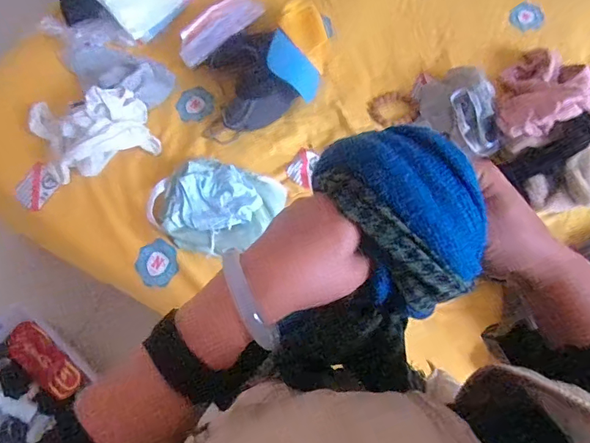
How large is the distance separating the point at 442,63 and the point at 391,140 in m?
0.897

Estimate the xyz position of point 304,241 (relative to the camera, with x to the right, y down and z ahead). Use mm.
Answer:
(6, 13, 282)

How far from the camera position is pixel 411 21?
1149 mm

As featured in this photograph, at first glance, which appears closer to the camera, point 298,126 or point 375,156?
point 375,156

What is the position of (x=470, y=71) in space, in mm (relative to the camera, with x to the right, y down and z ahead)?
(373, -320, 984)

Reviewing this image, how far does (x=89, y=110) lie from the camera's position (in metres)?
0.816

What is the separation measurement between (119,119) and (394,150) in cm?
69.2

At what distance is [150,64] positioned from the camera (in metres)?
0.960

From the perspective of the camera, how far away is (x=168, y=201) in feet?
2.684

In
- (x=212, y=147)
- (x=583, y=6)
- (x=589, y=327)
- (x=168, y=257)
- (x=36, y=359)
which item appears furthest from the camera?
(x=583, y=6)

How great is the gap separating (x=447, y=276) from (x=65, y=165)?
775 mm

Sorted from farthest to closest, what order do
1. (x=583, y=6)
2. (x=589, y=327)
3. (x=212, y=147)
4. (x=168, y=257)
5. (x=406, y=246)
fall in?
(x=583, y=6) > (x=212, y=147) > (x=168, y=257) > (x=589, y=327) > (x=406, y=246)

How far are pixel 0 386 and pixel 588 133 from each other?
4.506 feet

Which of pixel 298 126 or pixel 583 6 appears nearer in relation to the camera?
pixel 298 126

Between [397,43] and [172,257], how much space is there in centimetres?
81.5

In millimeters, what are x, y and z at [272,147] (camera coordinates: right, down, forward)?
(-49, -156, 940)

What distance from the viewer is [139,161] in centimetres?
87.5

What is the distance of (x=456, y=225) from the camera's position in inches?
11.30

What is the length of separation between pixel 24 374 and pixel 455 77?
1.201m

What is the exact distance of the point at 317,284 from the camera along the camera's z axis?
0.278m

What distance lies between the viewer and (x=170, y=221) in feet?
2.626

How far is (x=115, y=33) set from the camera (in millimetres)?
931

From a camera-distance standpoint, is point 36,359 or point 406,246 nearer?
point 406,246
